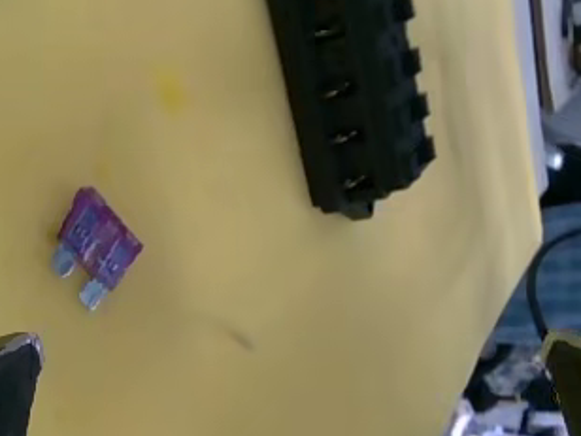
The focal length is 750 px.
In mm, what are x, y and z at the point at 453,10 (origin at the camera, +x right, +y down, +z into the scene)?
(89, -114, 435)

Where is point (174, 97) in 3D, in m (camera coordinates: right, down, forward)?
(-0.028, -0.028, 0.177)

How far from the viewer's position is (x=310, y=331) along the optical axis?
0.223m

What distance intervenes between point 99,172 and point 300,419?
3.98 inches

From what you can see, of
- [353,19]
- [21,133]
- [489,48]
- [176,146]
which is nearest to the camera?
[21,133]

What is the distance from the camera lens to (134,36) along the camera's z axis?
0.166 m

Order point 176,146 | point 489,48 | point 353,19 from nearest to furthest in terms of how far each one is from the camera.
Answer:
point 176,146, point 353,19, point 489,48

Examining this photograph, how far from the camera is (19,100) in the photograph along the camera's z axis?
0.131m

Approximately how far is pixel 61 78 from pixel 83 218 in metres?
0.027

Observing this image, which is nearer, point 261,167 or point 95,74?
point 95,74

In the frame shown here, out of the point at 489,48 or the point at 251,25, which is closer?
the point at 251,25

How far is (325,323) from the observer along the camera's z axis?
234mm

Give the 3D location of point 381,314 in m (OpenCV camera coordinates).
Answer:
(0.034, 0.036, 0.282)

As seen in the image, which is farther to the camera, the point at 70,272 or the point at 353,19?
the point at 353,19

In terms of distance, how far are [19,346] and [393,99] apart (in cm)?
16.9

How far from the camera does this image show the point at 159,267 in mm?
160

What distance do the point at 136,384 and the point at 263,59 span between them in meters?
0.112

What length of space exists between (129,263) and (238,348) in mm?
46

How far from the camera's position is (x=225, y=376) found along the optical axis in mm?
177

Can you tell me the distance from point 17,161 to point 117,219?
0.088 feet

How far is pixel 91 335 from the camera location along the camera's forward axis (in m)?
0.137

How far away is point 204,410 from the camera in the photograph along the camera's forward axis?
168 millimetres

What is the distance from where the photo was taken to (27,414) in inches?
3.67
